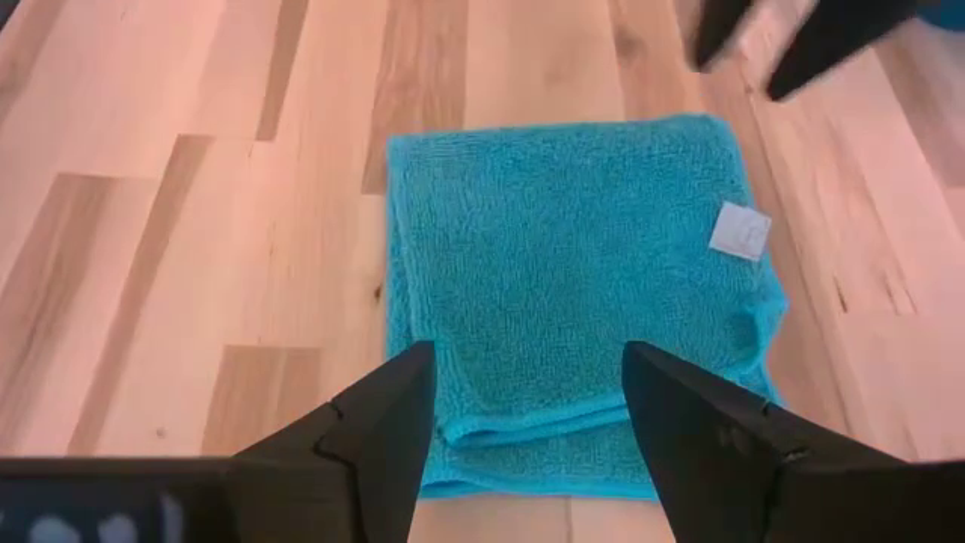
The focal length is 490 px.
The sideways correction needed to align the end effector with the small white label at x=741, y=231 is 4 in to the right.
